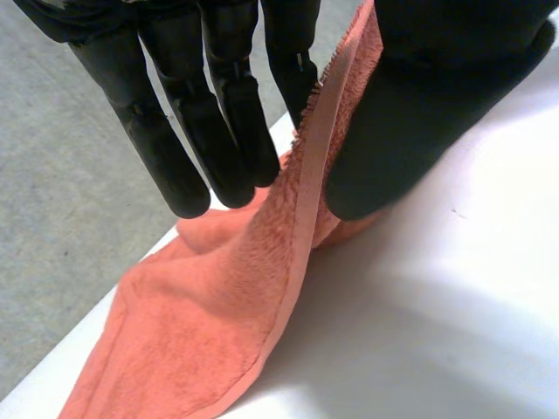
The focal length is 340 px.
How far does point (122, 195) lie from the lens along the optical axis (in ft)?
2.060

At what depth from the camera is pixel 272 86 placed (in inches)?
30.38

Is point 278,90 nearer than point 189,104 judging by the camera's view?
No

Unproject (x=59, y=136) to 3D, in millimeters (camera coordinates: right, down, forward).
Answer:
(-373, -128, 575)

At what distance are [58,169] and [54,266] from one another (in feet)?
0.541

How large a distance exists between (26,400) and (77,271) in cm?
20.0

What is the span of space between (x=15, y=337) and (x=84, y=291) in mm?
118

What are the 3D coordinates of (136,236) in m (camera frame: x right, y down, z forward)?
(-0.270, 0.045, 0.643)

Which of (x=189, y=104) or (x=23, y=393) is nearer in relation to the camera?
(x=189, y=104)

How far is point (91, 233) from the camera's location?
0.604 m

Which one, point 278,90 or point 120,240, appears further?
point 278,90

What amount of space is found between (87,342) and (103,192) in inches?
10.14

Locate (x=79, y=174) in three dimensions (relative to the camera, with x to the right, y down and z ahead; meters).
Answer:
(-0.350, -0.067, 0.591)

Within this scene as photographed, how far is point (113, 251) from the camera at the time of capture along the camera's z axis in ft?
2.044

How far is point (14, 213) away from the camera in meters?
0.548

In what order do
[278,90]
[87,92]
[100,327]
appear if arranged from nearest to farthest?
[100,327] < [87,92] < [278,90]

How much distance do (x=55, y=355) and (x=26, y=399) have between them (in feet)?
0.240

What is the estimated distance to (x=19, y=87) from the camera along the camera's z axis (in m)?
0.545

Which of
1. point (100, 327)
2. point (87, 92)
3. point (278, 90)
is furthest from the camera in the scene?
point (278, 90)

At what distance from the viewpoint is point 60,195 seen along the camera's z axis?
57.9 cm

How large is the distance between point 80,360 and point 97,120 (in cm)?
39.3

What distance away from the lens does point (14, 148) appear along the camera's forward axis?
54.4cm

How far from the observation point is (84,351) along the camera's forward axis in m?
0.473
